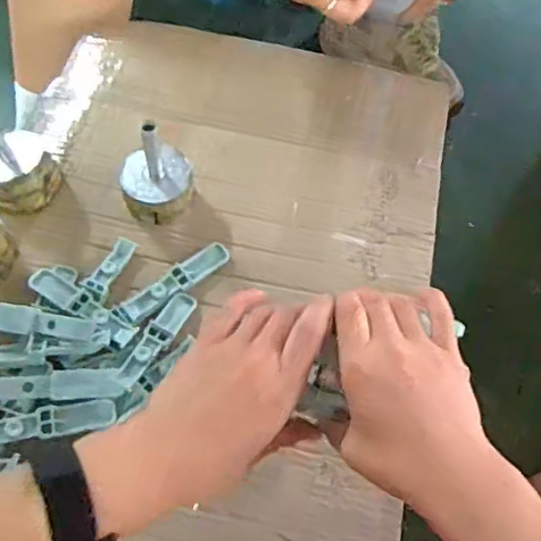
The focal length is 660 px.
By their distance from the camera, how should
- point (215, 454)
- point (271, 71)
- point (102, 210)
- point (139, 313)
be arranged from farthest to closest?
point (271, 71), point (102, 210), point (139, 313), point (215, 454)

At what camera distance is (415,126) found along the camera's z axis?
659mm

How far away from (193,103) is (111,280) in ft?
0.69

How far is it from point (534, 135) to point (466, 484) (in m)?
1.01

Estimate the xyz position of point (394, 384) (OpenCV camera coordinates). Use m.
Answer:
(0.071, 0.064, 0.373)

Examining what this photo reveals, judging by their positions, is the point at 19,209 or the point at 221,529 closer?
the point at 221,529

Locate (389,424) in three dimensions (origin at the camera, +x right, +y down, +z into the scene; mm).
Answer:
(67, 86, 373)

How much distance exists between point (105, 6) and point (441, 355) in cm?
58.7

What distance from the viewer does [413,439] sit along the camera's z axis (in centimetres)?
36.3

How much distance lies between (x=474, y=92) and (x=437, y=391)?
1.00 metres

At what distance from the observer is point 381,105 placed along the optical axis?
2.201 ft

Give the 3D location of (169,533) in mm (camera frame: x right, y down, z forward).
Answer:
(-67, 178, 471)

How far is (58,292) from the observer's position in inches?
21.80

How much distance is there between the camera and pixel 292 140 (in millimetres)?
656

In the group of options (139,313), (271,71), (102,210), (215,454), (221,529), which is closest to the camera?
(215,454)

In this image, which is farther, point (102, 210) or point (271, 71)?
point (271, 71)

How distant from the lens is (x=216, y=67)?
0.70 meters

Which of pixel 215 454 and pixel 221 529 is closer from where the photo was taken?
pixel 215 454

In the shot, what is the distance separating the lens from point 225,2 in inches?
46.84

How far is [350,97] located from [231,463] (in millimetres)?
431

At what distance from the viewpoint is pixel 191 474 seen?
1.211 feet

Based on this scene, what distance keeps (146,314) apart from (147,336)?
0.02m

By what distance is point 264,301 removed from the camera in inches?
17.20
